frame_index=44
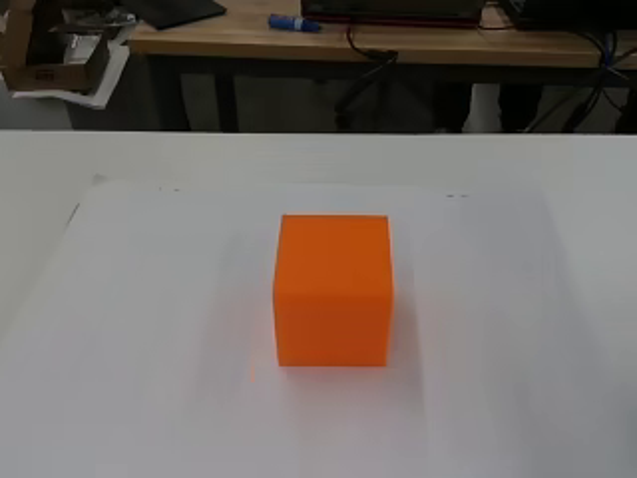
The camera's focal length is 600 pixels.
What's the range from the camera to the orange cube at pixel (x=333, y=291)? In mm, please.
Roughly 249 millimetres.
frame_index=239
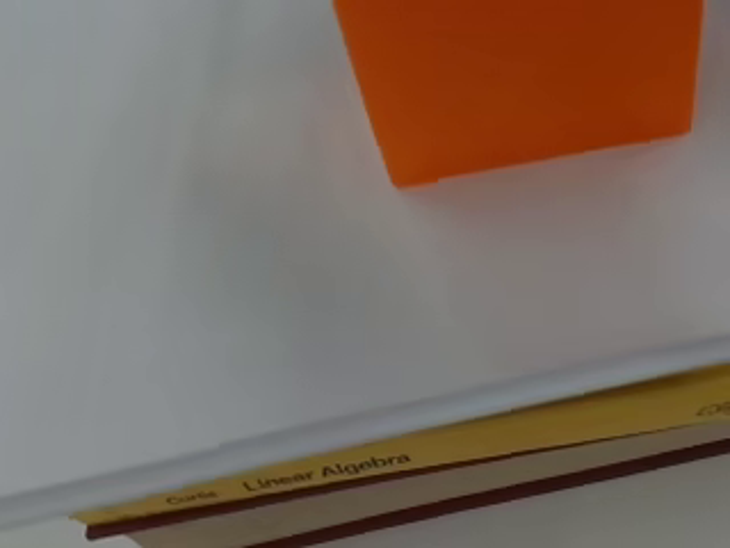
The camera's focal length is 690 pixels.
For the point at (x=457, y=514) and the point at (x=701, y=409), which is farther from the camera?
That's the point at (x=457, y=514).
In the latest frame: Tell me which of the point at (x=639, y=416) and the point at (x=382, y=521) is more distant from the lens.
The point at (x=382, y=521), it's more distant.
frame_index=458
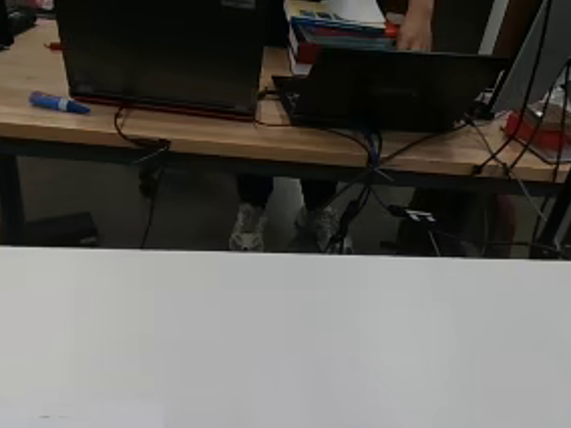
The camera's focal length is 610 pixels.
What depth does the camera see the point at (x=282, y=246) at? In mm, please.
Somewhere near 2251 millimetres.
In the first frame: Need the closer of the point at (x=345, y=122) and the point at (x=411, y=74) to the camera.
The point at (x=411, y=74) is nearer.
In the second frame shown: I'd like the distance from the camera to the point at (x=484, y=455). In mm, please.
It's about 226 millimetres away.
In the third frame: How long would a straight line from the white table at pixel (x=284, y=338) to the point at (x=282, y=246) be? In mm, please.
Estimated: 1664 millimetres.
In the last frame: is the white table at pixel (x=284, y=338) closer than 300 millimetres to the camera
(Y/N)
N
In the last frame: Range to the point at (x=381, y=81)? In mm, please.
It's 1118 millimetres away.
